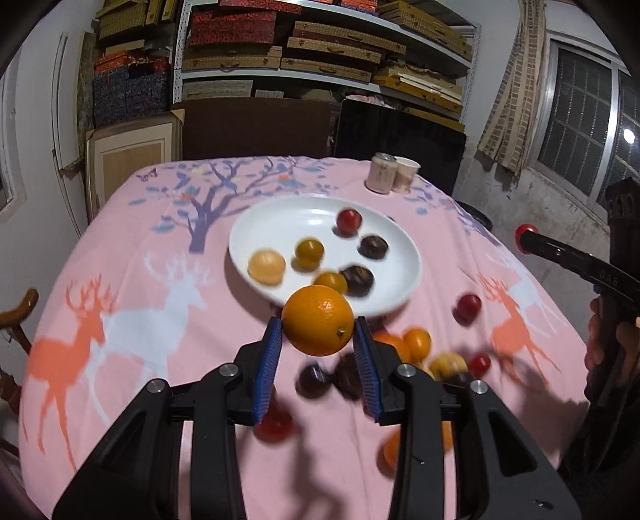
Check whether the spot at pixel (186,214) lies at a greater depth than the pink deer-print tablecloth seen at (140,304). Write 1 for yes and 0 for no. 1
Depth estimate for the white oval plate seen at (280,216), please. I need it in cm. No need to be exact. Roughly 38 cm
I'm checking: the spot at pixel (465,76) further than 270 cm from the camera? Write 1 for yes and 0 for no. 0
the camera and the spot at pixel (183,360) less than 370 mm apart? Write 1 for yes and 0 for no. 1
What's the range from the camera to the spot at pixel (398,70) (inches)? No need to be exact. Roughly 45 in
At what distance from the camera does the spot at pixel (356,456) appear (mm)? Roughly 154 mm
